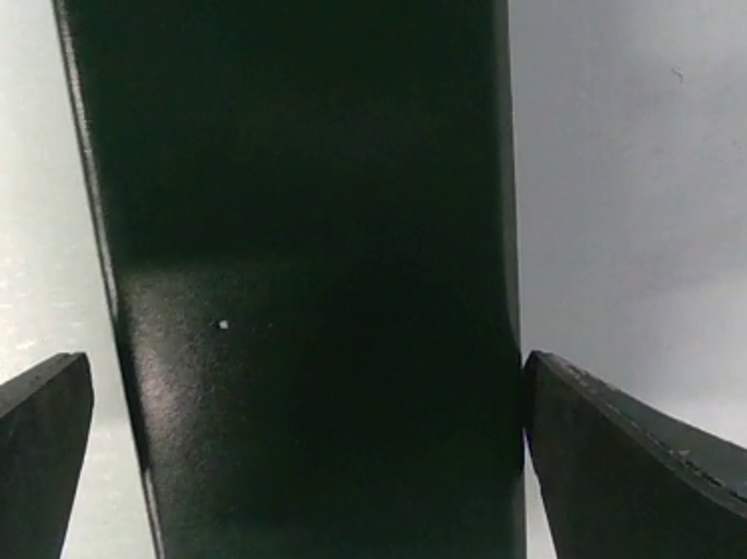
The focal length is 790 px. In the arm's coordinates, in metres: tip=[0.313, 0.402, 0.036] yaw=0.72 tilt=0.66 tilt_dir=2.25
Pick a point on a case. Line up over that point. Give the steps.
Case: at (301, 193)
Spot straight below the gripper: (303, 366)
Offset right in the image ≈ 0.001 m
Offset up in the image ≈ 0.034 m
Image right, in the arm's axes = (cos(yaw), sin(yaw)) = (cos(0.72), sin(0.72)) = (0.752, 0.659)
Image up, in the arm's axes = (-sin(yaw), cos(yaw)) = (-0.659, 0.752)
Move = offset right × image right + offset up × image up = 0.001 × (0.752, 0.659) + 0.034 × (-0.659, 0.752) = (-0.022, 0.026) m
Goal = tip + move = (0.313, 0.402) + (-0.022, 0.026) = (0.291, 0.428) m
Distance to move = √((-0.022)² + 0.026²) = 0.034 m
Lined up before moving (within 0.02 m)? 0.034 ≥ 0.02, so no
